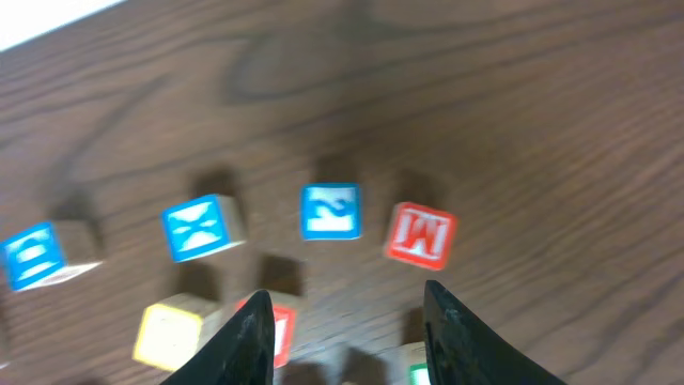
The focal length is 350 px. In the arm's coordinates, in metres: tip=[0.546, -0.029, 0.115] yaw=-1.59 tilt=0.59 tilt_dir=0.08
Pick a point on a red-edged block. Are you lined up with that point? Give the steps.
Red-edged block: pixel (423, 226)
Going straight down, the gripper lands at: (351, 277)
Error right in the image ~ 0.039 m
Error up in the image ~ 0.030 m
Image right, in the arm's axes = (cos(yaw), sin(yaw)) = (cos(-1.59), sin(-1.59)) = (-0.019, -1.000)
Image up, in the arm's axes = (-sin(yaw), cos(yaw)) = (1.000, -0.019)
Move = error right * image right + error up * image up = 0.039 * (-0.019, -1.000) + 0.030 * (1.000, -0.019) = (0.029, -0.040) m
New position = tip + move = (0.546, -0.029) + (0.029, -0.040) = (0.575, -0.069) m
Length of the move = sqrt(0.029**2 + (-0.040)**2) = 0.049 m
Lined up (within 0.02 m)? 0.049 >= 0.02, so no
